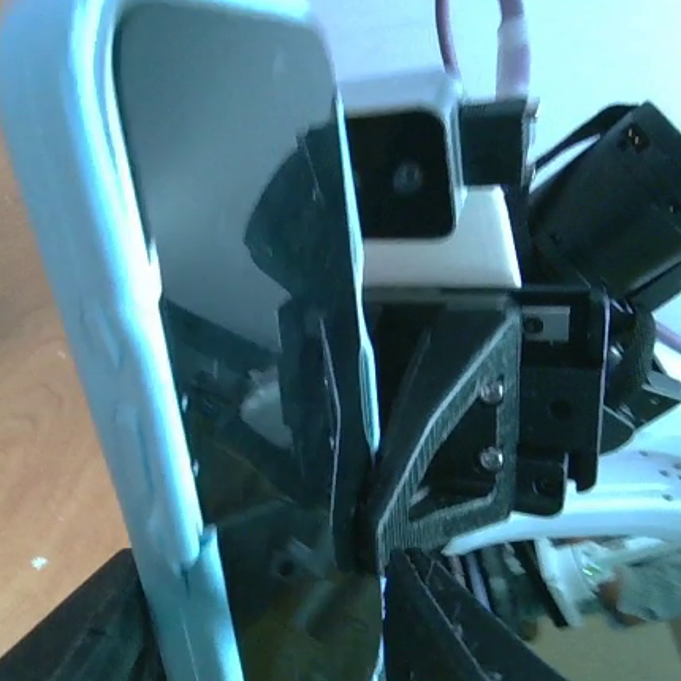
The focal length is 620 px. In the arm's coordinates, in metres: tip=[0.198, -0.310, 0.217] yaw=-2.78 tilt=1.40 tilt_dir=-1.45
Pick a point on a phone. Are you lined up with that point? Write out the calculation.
Phone: at (170, 105)
Going straight down, the gripper lands: left of the picture
Offset right in the picture: about -0.059 m (as if seen from straight overhead; perspective puts the point's pixel right of the landing spot)
Offset up in the picture: about 0.021 m
Picture right, in the arm's axes = (cos(yaw), sin(yaw)) = (cos(-2.78), sin(-2.78)) = (-0.935, -0.354)
Picture up, in the arm's axes = (-sin(yaw), cos(yaw)) = (0.354, -0.935)
Move = offset right * picture right + offset up * picture up = -0.059 * (-0.935, -0.354) + 0.021 * (0.354, -0.935) = (0.063, 0.001) m
New position = tip + move = (0.198, -0.310) + (0.063, 0.001) = (0.261, -0.309) m
Length of the move = sqrt(0.063^2 + 0.001^2) = 0.063 m
Lined up (within 0.02 m)? 0.063 >= 0.02, so no
